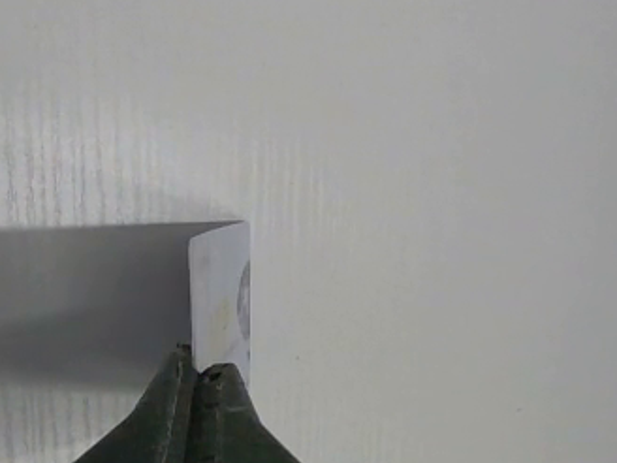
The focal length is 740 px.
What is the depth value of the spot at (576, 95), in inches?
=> about 15.0 inches
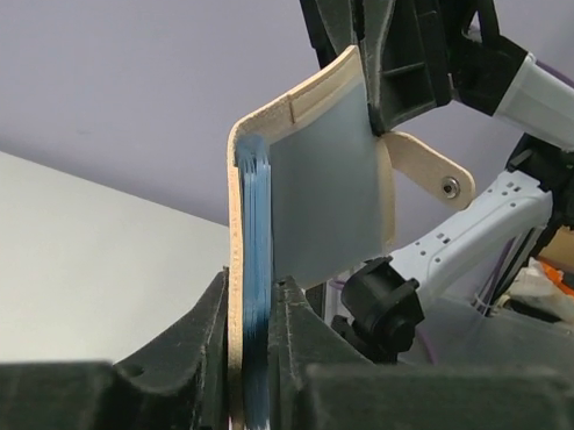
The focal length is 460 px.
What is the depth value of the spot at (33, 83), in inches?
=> about 30.9 inches
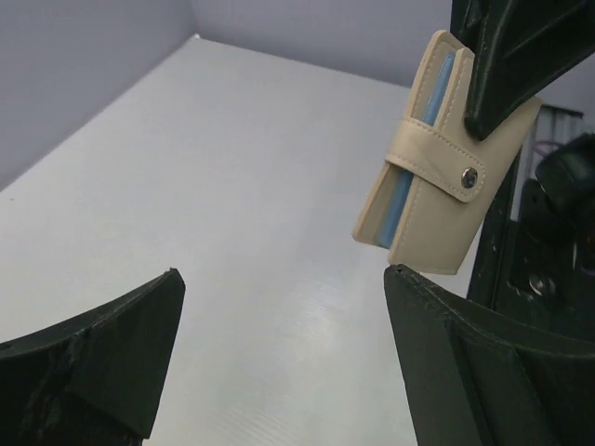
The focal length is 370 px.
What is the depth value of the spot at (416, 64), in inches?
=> about 27.6 inches
